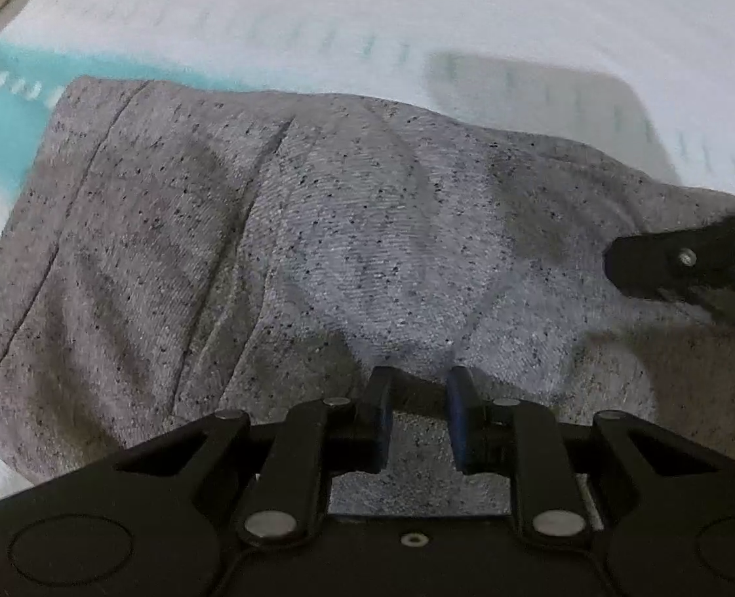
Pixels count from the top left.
range to the pants @ (295, 246) (inches) = 5.9
pale bedspread in view = yep
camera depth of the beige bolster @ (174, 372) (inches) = not in view
farther from viewpoint the spot at (16, 345) vs the spot at (489, 57) = spot at (489, 57)
